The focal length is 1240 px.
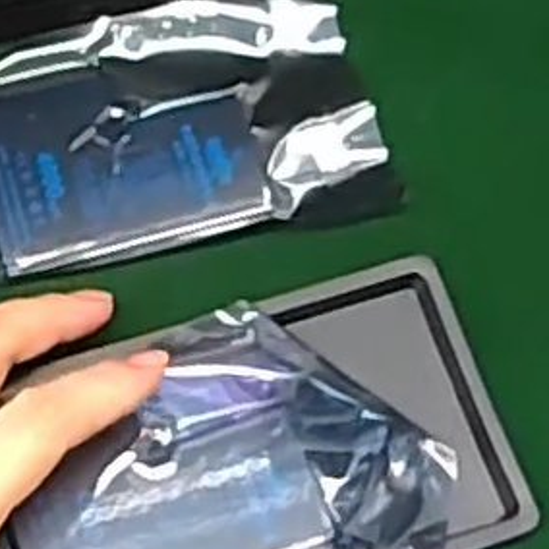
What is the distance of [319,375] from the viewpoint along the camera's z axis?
0.383 m

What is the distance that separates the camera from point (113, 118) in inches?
16.08

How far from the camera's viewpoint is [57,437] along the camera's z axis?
0.317 m

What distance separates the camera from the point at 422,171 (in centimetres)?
41.9

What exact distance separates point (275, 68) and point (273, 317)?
0.096 meters

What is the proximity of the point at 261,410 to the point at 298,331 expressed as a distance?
0.028 m

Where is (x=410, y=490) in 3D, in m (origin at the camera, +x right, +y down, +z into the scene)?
(0.040, 0.064, 0.369)

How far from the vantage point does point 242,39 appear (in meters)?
0.429

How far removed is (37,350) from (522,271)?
0.161 meters

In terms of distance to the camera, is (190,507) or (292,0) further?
(292,0)

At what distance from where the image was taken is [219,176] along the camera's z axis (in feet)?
1.333

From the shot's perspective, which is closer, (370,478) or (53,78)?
(370,478)

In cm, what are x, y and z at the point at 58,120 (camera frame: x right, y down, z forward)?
(-7.1, -5.0, 40.6)

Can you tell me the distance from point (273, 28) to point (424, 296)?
109 mm

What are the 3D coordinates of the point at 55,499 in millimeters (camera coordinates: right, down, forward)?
(-64, 66, 357)

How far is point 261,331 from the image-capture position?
37.9 cm

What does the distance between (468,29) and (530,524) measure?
0.180 meters

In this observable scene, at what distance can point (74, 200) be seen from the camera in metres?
0.397

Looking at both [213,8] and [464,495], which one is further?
[213,8]

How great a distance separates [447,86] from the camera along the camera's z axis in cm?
43.6

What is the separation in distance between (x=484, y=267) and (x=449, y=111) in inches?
2.36
